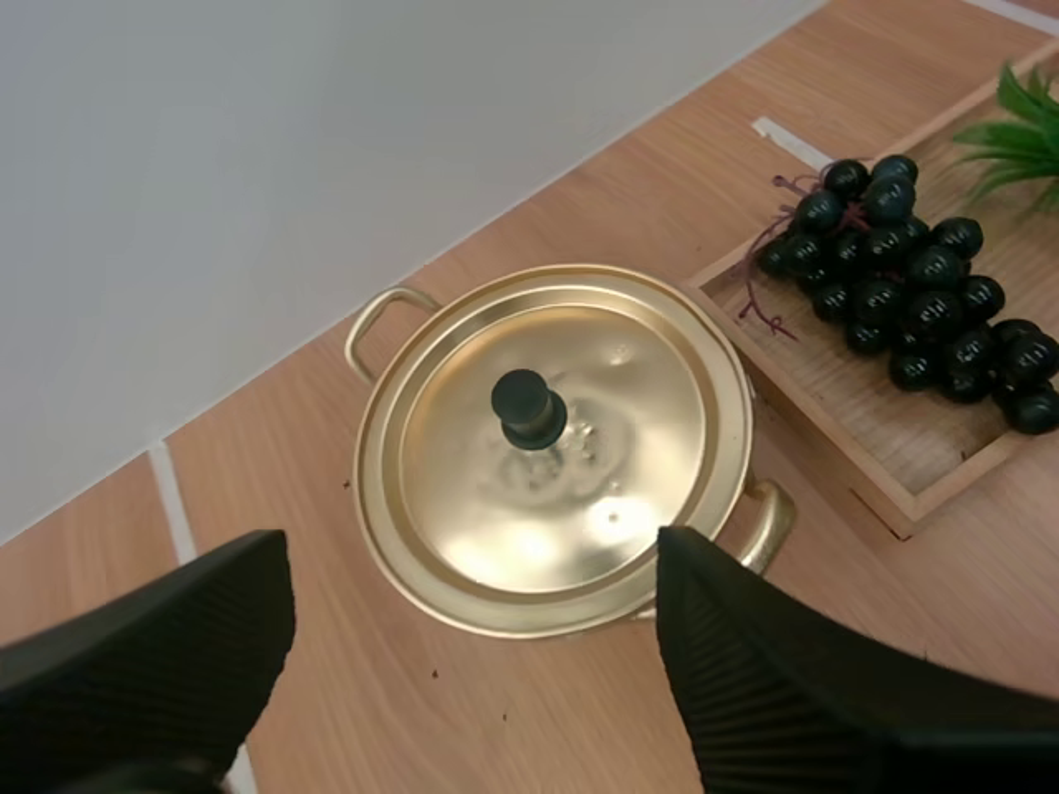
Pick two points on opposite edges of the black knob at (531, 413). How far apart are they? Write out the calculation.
Actual size ≈ 3.4 cm
Opposite edges: (511, 372), (547, 445)
Apparent size = √((547 - 511)² + (445 - 372)²) = 81 px
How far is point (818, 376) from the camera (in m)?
0.315
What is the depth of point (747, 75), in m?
0.444
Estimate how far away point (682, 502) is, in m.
0.240
